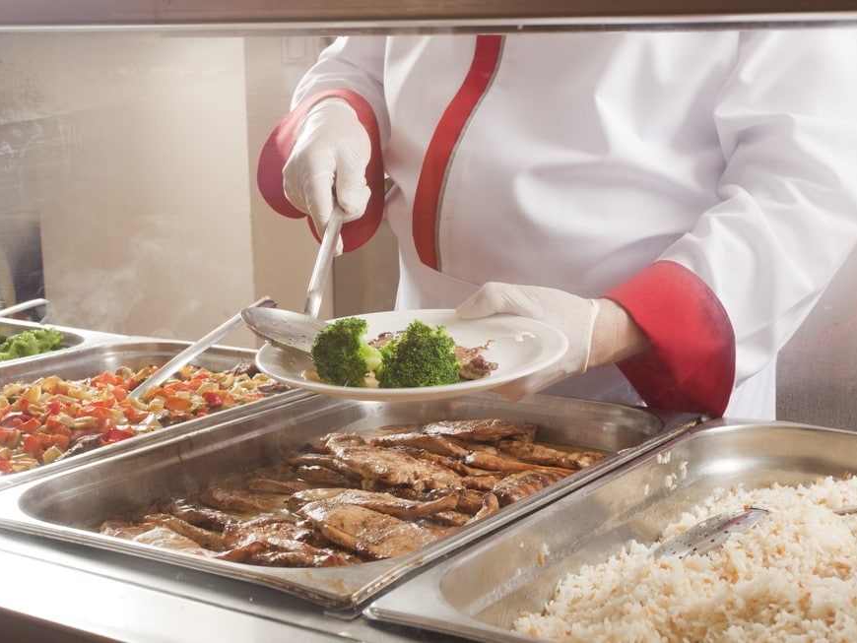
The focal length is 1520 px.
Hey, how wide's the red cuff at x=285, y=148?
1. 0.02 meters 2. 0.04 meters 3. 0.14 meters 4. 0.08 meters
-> 3.
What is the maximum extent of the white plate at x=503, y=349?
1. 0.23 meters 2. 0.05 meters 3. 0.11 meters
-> 1.
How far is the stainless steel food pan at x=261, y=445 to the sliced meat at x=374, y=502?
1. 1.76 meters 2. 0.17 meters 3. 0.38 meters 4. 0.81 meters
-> 2.
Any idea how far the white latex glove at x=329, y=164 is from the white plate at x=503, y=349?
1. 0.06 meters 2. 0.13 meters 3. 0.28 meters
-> 3.
